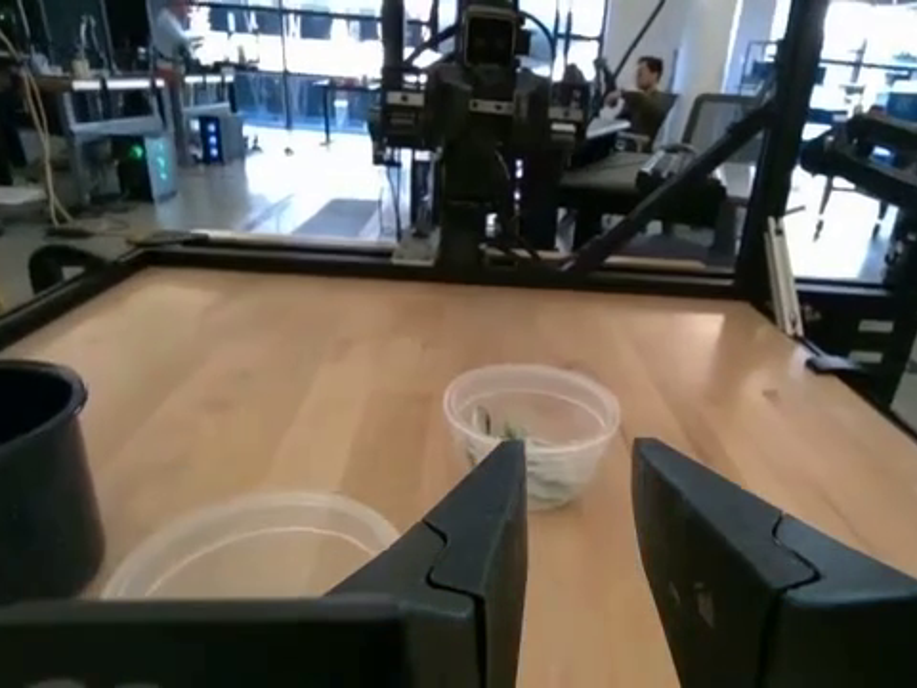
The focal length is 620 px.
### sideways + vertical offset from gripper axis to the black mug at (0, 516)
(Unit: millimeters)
left: 216 mm, down: 89 mm

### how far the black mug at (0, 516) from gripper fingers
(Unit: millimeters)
258 mm

